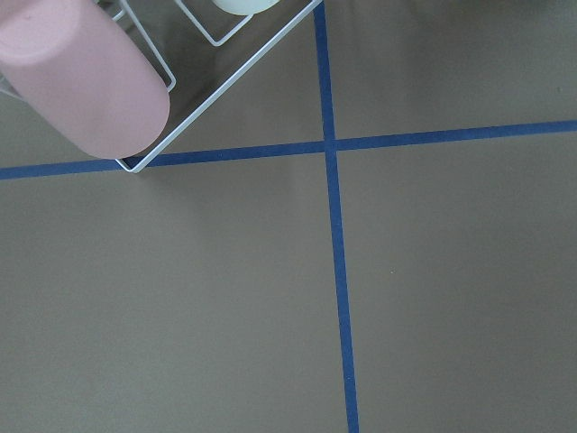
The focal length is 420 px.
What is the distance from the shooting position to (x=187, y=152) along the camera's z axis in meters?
0.36

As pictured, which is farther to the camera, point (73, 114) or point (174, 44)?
point (174, 44)

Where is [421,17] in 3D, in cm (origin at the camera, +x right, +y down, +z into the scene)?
(11.4, -17.4, 36.1)

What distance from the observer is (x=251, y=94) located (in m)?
0.36

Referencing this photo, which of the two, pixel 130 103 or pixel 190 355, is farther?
pixel 190 355

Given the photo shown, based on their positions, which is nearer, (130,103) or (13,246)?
(130,103)

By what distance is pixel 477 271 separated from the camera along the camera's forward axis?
1.210 ft

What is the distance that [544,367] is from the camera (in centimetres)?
37.2

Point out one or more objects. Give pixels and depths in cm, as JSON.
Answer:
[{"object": "cup rack", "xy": [226, 83], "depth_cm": 35.5}]

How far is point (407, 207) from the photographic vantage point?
0.37 m

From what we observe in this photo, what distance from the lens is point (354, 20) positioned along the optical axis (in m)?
0.36

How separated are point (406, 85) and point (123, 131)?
235 mm

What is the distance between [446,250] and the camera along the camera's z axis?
1.207 feet

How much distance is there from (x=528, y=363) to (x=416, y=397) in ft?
0.34

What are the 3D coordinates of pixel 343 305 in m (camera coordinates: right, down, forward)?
(0.048, 0.076, 0.368)

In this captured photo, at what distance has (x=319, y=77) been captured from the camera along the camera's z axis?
0.36m

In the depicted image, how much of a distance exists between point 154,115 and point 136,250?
131 millimetres

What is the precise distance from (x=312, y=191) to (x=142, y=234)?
151 mm
